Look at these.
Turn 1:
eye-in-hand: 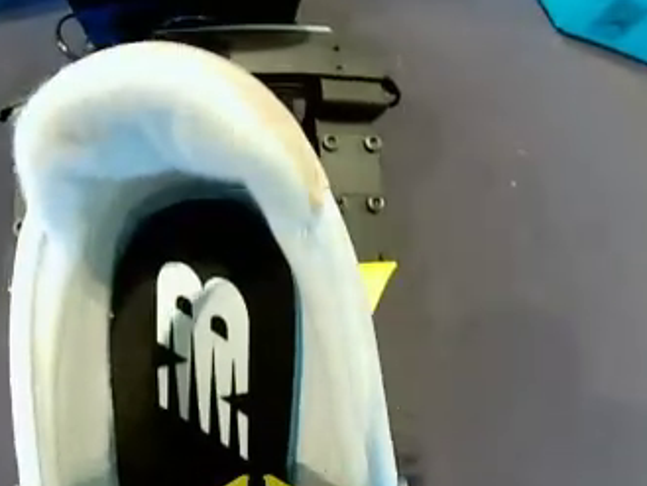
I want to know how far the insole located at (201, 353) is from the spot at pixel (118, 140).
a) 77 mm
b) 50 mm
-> a) 77 mm
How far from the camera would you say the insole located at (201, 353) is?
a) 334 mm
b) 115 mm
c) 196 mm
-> b) 115 mm
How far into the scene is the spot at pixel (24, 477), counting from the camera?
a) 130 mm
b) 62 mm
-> b) 62 mm
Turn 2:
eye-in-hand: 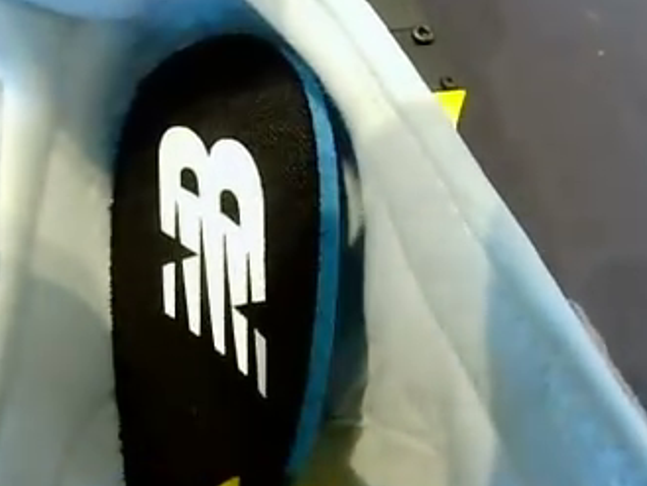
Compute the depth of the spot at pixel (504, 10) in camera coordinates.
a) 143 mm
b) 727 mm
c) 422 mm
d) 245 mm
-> a) 143 mm
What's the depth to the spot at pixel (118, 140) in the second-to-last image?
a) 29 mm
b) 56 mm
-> b) 56 mm
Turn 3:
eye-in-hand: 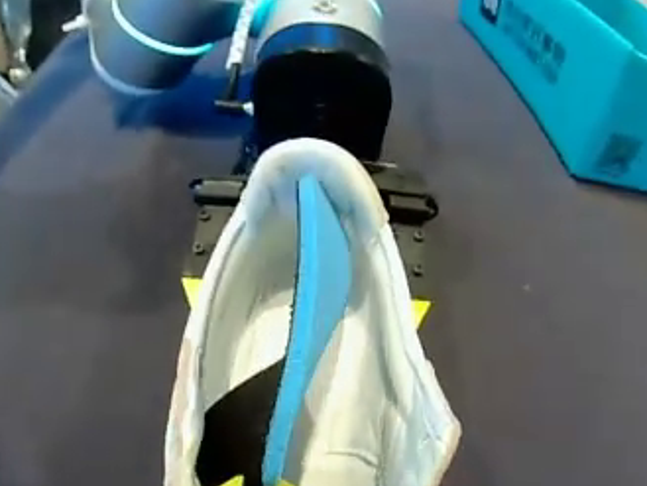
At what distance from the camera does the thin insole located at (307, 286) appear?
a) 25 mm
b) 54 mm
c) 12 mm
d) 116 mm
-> d) 116 mm
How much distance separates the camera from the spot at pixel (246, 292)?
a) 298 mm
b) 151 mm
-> b) 151 mm
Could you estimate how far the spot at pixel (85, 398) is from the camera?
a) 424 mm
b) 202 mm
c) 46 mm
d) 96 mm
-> b) 202 mm
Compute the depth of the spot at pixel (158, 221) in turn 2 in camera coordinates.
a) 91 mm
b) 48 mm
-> a) 91 mm
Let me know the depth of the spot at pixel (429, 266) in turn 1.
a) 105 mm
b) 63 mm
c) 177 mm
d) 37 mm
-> c) 177 mm
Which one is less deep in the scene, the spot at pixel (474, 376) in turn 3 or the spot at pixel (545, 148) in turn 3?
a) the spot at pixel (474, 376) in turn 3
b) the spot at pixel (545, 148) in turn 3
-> a) the spot at pixel (474, 376) in turn 3
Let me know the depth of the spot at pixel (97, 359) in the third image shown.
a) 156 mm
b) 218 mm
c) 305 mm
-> b) 218 mm
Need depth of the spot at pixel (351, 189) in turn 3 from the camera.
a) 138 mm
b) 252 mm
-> a) 138 mm
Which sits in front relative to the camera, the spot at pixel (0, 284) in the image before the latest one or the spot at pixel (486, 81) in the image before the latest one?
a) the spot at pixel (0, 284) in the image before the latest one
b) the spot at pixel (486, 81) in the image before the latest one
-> a) the spot at pixel (0, 284) in the image before the latest one
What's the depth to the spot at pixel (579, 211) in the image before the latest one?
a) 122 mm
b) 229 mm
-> a) 122 mm
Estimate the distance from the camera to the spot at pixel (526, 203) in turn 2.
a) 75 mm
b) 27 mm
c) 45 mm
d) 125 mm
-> d) 125 mm
